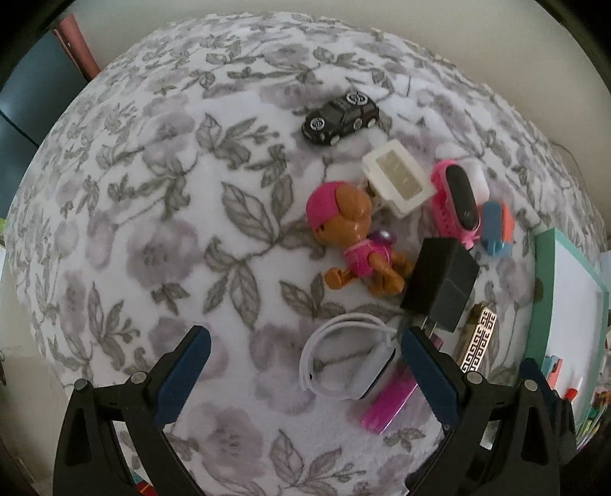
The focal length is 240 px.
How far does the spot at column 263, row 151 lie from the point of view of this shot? Depth: 174 millimetres.
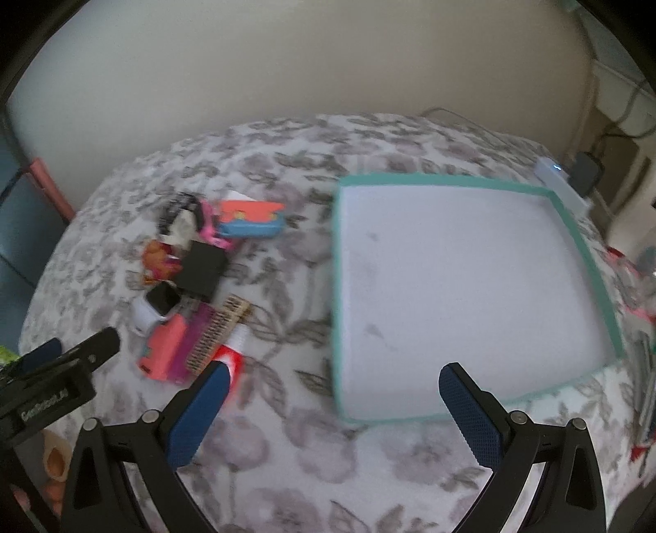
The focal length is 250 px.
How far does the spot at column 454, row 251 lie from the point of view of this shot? Depth: 222 millimetres.
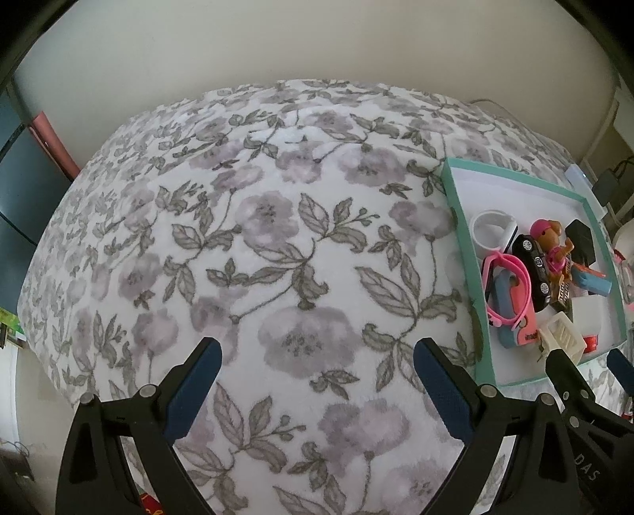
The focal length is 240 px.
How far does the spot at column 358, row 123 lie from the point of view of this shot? Depth: 290 millimetres.
